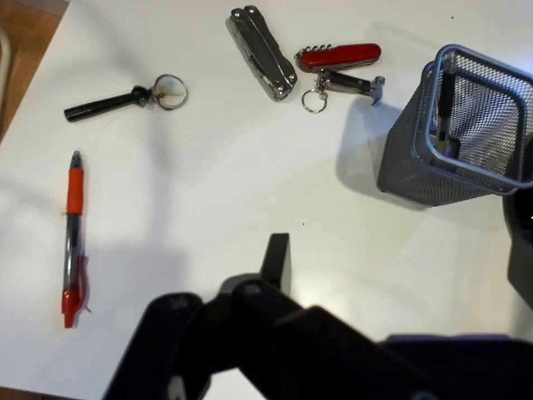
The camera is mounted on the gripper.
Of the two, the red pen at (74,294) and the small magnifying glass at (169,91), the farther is the small magnifying glass.
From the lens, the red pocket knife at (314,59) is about forty-two centimetres away.
